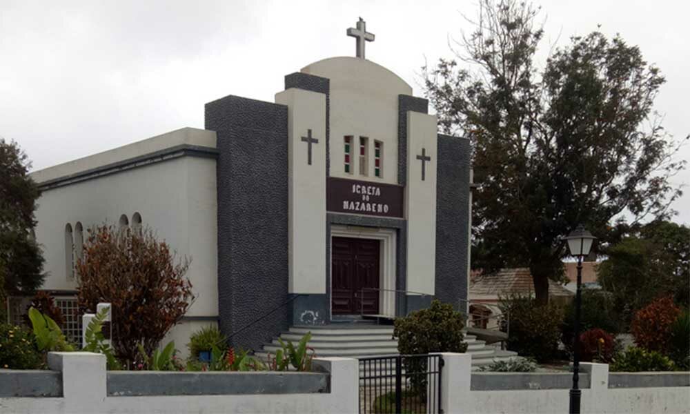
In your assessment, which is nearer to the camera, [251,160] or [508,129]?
[251,160]

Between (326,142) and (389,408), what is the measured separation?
8352mm

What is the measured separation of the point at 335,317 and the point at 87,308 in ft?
21.6

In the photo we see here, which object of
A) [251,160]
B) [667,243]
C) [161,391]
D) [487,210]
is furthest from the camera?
[667,243]

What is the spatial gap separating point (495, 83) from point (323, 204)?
36.7 ft

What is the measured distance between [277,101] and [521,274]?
24.6 m

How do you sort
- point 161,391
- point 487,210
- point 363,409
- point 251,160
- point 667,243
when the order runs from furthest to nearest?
point 667,243, point 487,210, point 251,160, point 363,409, point 161,391

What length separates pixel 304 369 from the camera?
1059 cm

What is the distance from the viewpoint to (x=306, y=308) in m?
18.2

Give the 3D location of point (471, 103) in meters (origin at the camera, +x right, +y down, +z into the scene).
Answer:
(4.57, -3.75, 27.73)

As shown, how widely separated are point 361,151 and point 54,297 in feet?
27.7

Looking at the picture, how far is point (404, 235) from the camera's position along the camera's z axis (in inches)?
787

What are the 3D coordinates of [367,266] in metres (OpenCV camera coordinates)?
(0.58, 1.55, 19.88)

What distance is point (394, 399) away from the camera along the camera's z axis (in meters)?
12.0

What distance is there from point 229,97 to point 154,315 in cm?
554

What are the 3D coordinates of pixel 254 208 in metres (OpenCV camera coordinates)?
(-2.06, 0.02, 17.53)

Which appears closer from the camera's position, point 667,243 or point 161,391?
point 161,391

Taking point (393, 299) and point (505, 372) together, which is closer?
point (505, 372)

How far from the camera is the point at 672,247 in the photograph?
34.1 meters

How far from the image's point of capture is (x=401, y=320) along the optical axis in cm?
1407

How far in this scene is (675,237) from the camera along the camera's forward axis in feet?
116

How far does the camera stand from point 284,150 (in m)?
18.1

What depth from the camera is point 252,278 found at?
1745 centimetres
